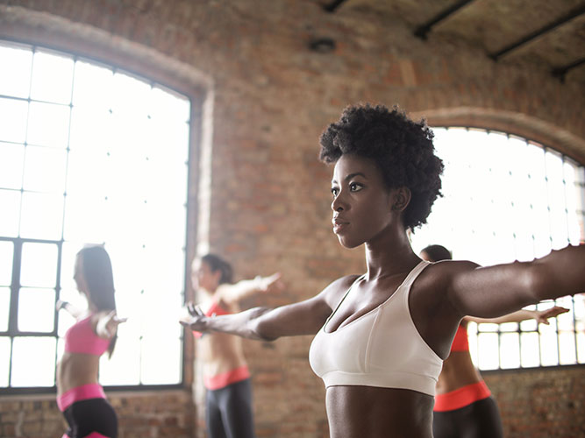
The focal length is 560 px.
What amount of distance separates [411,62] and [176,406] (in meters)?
4.07

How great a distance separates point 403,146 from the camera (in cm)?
155

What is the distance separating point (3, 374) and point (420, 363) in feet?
11.7

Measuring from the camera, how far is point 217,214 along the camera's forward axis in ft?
15.1

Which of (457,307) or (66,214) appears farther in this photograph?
(66,214)

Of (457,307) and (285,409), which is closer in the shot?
(457,307)

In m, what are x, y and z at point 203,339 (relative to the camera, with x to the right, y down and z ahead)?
(-0.63, 0.86, 4.01)

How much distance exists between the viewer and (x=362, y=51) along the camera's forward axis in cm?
560

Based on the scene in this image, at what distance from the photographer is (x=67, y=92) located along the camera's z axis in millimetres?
4459

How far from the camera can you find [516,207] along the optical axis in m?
7.10

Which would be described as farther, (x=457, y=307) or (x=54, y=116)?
(x=54, y=116)

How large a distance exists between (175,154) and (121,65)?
85 cm

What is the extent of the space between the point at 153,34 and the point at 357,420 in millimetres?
4004

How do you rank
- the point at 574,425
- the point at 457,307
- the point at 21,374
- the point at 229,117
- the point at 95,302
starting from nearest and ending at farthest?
the point at 457,307 < the point at 95,302 < the point at 21,374 < the point at 229,117 < the point at 574,425

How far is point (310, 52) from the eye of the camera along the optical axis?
17.3ft

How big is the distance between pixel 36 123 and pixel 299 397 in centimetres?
305

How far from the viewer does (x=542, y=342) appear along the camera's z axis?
7.01 metres

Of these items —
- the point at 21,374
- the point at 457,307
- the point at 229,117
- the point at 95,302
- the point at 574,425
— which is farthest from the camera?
the point at 574,425

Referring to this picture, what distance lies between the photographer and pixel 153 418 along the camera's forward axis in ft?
14.1

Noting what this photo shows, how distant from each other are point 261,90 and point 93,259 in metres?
2.39

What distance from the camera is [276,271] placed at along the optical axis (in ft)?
15.7

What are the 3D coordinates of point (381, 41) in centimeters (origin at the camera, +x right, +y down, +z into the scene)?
(90, -181, 576)

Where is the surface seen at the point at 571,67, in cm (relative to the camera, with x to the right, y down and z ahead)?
(342, -186, 699)
